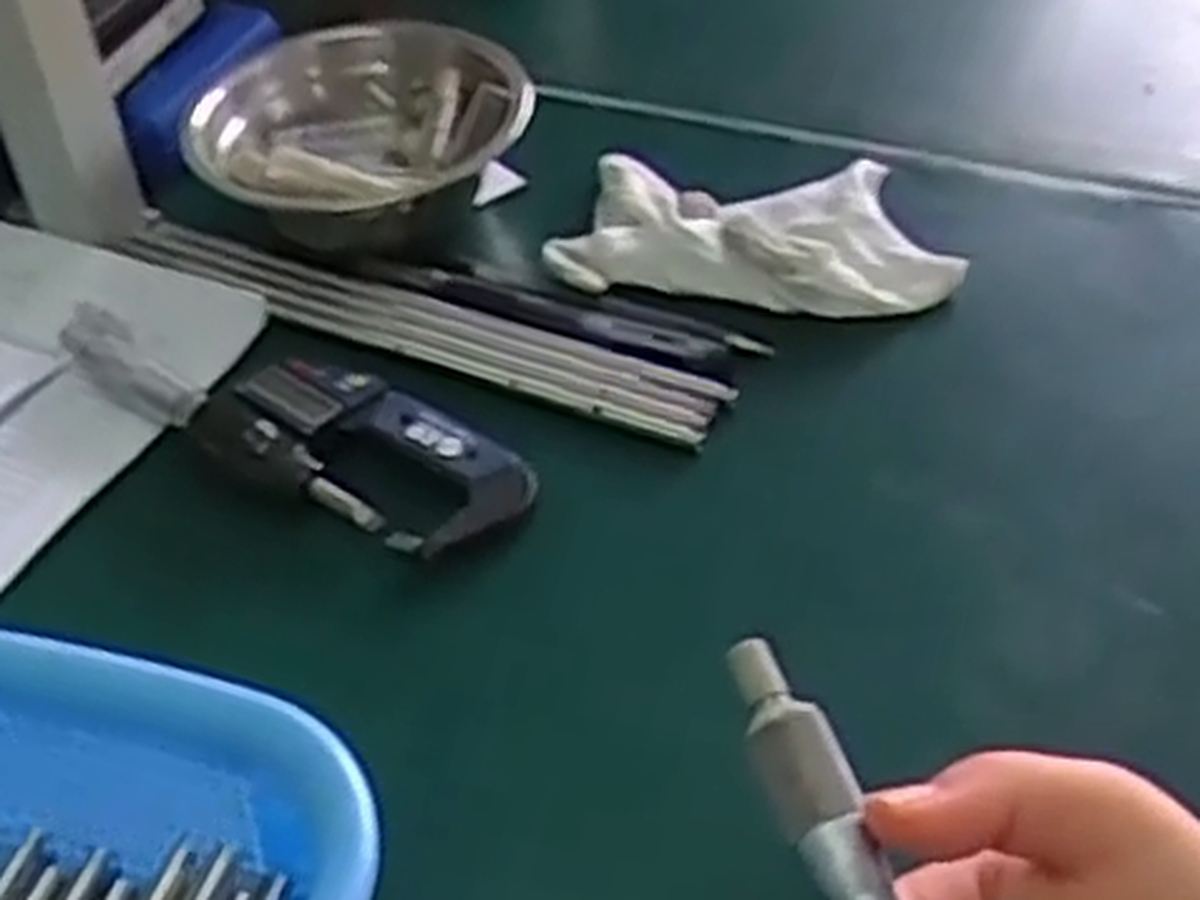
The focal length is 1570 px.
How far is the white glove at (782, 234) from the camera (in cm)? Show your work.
Opposite edges: (540, 253), (970, 263)
True size ≈ 16.5 cm
Size in the image = sqrt((970 - 540)^2 + (263 - 253)^2) = 430 px
Depth = focal length * true size / size in the image = 1570 * 16.5 / 430 = 60.2 cm
